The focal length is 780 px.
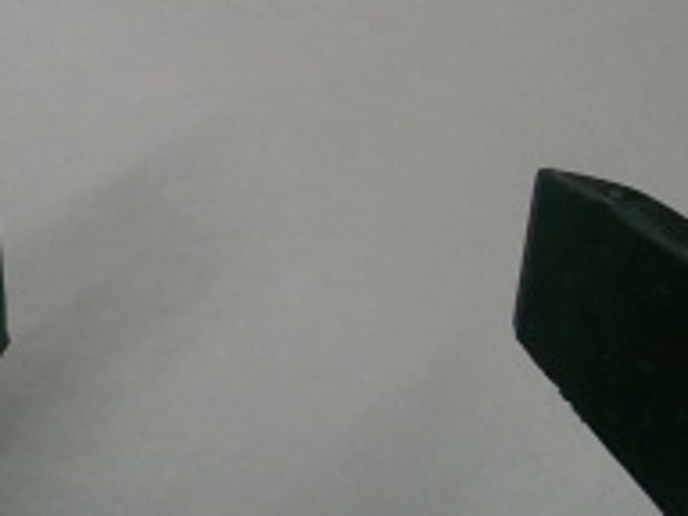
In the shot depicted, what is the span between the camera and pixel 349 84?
0.205 m

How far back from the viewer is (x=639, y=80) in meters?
0.280

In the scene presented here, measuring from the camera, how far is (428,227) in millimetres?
199

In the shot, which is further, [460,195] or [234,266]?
[460,195]

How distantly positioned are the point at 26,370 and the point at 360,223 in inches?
3.39

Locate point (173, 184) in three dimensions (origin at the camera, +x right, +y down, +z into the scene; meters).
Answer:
(-0.036, -0.016, 0.163)

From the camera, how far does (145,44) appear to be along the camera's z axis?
17.4 cm

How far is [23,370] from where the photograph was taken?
13.0cm

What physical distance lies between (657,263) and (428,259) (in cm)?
10.5

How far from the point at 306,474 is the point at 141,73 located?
93 mm

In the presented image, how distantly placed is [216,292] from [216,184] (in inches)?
1.00

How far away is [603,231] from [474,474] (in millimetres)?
92

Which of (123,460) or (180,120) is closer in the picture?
(123,460)

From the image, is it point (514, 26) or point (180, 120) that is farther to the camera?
point (514, 26)

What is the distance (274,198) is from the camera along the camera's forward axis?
176 millimetres

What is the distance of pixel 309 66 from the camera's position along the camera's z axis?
200 mm

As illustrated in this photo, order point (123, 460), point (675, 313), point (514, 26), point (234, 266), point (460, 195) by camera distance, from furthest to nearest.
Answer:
point (514, 26) > point (460, 195) > point (234, 266) > point (123, 460) > point (675, 313)

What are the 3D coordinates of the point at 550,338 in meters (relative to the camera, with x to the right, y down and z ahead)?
(0.026, 0.010, 0.108)

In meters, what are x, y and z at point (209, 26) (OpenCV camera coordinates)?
(-0.033, -0.057, 0.187)

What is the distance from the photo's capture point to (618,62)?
0.277 metres

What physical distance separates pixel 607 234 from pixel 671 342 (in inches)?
0.56

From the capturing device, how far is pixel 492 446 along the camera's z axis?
0.181m

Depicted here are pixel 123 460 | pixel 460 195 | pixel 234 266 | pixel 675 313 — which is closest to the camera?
pixel 675 313
